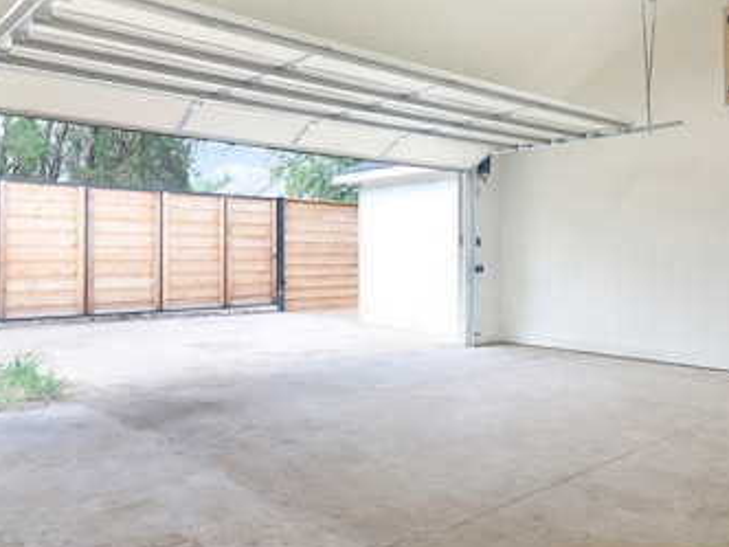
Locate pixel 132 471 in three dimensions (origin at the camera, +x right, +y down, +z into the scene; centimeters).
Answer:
(-115, 99, 356)

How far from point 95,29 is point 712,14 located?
5268mm

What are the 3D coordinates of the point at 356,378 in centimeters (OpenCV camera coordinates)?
(-4, 91, 586)

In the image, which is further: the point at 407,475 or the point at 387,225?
the point at 387,225

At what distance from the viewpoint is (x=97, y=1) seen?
323 cm

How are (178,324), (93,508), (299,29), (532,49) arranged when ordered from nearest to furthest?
(93,508)
(299,29)
(532,49)
(178,324)

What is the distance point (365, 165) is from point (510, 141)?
409 centimetres

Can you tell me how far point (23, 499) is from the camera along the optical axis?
321cm

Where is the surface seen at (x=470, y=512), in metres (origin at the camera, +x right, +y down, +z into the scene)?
(0.46, 1.01, 2.81)

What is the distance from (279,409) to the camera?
480 centimetres

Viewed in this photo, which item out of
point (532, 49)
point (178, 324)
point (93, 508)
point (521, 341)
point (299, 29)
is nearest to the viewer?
point (93, 508)

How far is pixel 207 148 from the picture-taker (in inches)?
838

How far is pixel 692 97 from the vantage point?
19.2 feet

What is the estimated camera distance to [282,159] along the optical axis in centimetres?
2076

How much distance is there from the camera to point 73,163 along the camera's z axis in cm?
1705

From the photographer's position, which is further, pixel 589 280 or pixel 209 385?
pixel 589 280

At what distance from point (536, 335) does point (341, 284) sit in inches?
240

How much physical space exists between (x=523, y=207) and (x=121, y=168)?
12.9 metres

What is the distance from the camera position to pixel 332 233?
504 inches

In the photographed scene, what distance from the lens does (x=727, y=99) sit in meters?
5.58

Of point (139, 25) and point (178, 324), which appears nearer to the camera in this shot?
point (139, 25)

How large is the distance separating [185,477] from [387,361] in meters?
3.51

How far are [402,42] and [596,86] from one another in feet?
7.93
